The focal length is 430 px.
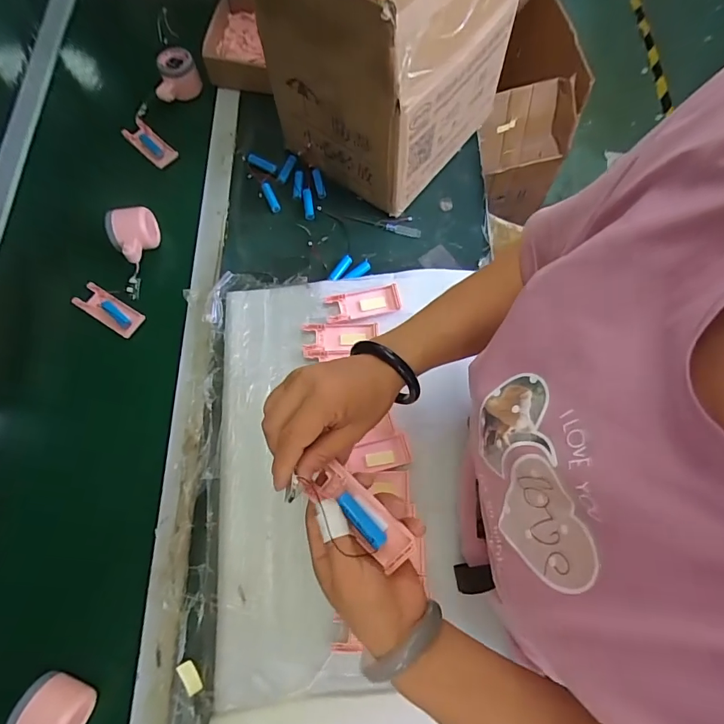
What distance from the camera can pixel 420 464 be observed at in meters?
0.538

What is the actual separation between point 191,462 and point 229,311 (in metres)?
0.206

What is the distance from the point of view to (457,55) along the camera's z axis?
0.518m

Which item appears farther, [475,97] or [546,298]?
[475,97]

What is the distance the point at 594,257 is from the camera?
24.5cm

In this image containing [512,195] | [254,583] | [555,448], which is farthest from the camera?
[512,195]

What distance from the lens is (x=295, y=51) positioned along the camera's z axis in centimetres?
52.4

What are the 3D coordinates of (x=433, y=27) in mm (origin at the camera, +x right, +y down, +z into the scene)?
(75, -348, 458)

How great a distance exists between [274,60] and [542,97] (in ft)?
2.648

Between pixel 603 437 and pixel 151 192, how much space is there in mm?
712

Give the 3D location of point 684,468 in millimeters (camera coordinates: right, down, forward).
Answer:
(147, 48, 192)

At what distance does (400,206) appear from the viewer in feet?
2.168

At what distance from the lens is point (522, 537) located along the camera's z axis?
272 mm

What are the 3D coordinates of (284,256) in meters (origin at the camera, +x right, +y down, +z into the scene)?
(-0.115, -0.157, 0.652)

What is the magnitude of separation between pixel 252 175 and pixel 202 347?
0.304 m

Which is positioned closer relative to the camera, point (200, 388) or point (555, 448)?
point (555, 448)

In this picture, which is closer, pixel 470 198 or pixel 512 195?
pixel 470 198

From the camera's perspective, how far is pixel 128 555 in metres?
0.673

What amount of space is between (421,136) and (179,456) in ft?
1.694

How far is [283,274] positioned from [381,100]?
0.861 feet

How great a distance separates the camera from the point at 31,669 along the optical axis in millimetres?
563

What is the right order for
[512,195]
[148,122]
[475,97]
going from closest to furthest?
1. [475,97]
2. [148,122]
3. [512,195]

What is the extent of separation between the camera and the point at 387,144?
21.48 inches
